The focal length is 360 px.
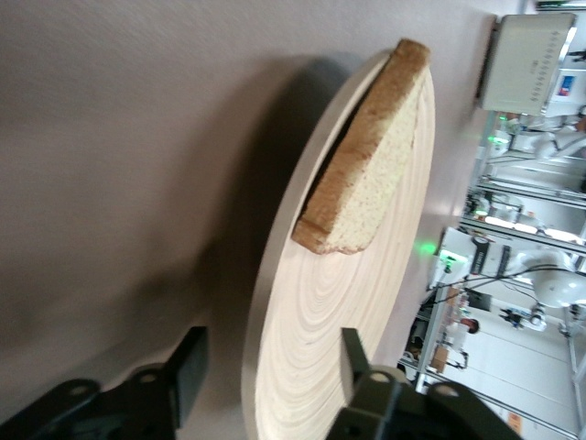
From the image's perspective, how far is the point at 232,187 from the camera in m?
0.180

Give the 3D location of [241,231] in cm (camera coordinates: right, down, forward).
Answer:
(-3.0, 0.4, 19.6)

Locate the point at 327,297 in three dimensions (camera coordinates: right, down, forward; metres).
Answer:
(0.027, 0.062, 0.300)

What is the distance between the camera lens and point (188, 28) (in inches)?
5.27

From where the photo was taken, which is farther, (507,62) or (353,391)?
(507,62)

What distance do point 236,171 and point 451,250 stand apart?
45.52 inches

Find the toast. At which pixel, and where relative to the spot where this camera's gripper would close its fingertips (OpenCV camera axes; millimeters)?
(366,183), offset (50, -85, 35)

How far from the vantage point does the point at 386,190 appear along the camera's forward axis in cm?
25.8

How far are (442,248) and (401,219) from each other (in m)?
0.912

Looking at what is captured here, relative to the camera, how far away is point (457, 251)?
1.183 metres

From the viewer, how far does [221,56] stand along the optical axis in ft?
0.498

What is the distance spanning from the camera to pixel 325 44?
0.223 m

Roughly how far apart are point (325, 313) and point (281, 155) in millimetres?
151

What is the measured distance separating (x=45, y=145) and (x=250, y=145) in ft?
0.320

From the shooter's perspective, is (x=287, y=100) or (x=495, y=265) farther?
(x=495, y=265)

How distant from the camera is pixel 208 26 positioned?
0.142m

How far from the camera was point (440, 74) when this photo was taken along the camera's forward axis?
544mm
